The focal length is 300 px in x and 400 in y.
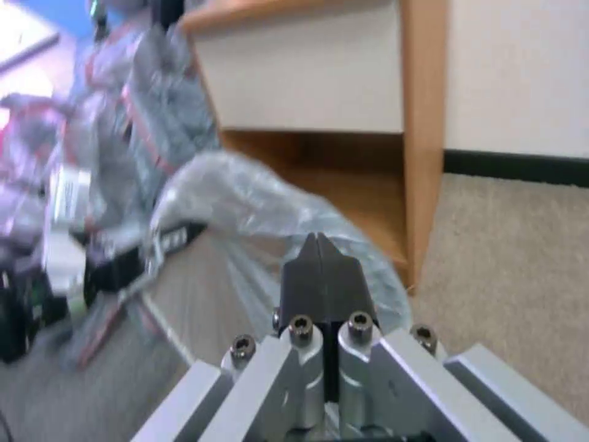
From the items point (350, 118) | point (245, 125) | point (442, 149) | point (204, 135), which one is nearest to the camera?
point (350, 118)

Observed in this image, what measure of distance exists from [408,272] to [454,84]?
373 millimetres

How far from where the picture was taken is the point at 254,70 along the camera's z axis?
0.512m

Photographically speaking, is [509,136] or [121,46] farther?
[121,46]

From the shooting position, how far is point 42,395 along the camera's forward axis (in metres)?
0.678

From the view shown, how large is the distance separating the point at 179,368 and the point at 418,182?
56.3 cm

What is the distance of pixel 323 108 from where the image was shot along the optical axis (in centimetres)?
49.8

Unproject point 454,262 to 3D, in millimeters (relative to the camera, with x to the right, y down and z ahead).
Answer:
(339, 67, 631)

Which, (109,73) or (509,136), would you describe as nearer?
(509,136)

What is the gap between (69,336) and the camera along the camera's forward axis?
0.701m

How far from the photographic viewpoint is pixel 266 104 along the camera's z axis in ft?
1.785

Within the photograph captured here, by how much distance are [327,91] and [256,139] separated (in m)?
0.300

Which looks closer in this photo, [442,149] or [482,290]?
[482,290]

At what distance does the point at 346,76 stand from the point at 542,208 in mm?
524

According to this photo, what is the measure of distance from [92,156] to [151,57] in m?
0.495

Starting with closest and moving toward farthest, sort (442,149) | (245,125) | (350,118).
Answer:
(350,118) < (245,125) < (442,149)

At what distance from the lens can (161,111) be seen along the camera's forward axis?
98.3 centimetres

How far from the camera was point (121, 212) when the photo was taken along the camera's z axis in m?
0.781

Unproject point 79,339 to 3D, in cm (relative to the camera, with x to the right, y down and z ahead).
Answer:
(-49.5, 20.6, 67.4)

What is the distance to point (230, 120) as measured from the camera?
0.606 m

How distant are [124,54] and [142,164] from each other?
0.372 m

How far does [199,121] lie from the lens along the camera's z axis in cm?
99.7

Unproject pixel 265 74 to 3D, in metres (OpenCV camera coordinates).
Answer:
(-0.051, -0.187, 0.509)
